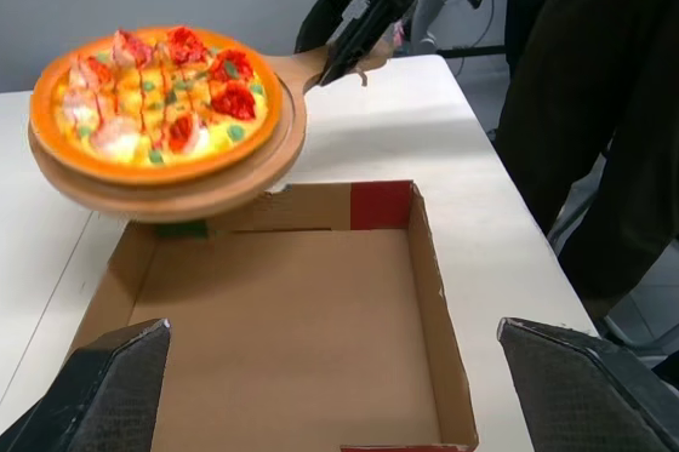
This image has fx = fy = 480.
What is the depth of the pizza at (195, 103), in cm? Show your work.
Real span ≈ 15.3 cm
Edges: (53, 84), (277, 114)
Apparent span = √((277 − 53)² + (114 − 84)²) = 226 px
Depth = focal length × real span ÷ apparent span = 480 × 15.3 ÷ 226 = 32.5 cm
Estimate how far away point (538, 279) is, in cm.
34.4
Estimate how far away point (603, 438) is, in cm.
6.9
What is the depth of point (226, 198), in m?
0.295
